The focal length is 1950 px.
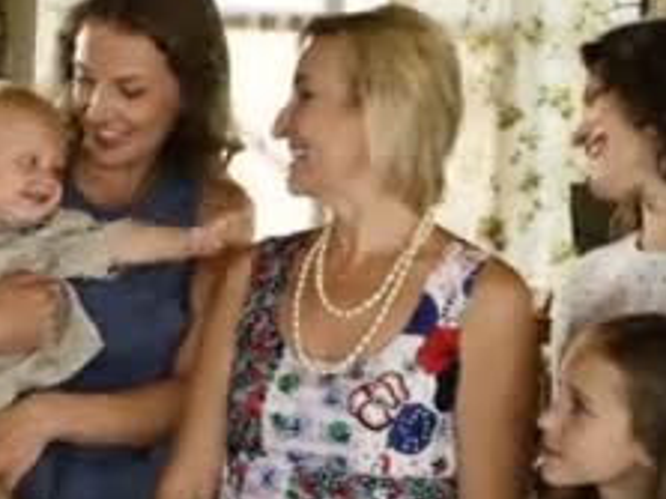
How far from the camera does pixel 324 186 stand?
6.82ft

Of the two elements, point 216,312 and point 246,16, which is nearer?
point 216,312

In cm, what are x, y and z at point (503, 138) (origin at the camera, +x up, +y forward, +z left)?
(61, 1074, -93)

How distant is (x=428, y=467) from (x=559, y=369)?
17 cm

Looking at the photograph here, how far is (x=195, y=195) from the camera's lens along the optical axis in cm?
245

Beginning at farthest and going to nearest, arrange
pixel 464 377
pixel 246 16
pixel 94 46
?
pixel 246 16, pixel 94 46, pixel 464 377

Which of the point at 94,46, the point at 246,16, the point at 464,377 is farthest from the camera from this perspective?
the point at 246,16

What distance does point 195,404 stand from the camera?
216cm

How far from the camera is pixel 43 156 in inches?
90.2

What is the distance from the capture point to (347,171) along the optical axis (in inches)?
81.0

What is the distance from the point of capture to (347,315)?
2.06 meters

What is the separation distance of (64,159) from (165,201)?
0.51 ft

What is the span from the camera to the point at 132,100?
236cm

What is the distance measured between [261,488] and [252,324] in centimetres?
18

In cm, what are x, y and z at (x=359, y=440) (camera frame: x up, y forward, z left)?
(-20, 202, -3)

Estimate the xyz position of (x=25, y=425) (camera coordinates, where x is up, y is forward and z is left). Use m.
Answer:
(-0.20, 2.25, 0.36)

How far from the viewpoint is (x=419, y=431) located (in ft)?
6.61

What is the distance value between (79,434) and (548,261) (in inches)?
337

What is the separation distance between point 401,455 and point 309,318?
0.60 feet

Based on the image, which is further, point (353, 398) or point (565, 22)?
point (565, 22)

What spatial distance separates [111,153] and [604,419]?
776mm

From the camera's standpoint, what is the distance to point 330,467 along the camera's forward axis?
2024 mm

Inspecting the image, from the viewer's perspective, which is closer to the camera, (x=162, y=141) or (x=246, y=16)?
(x=162, y=141)
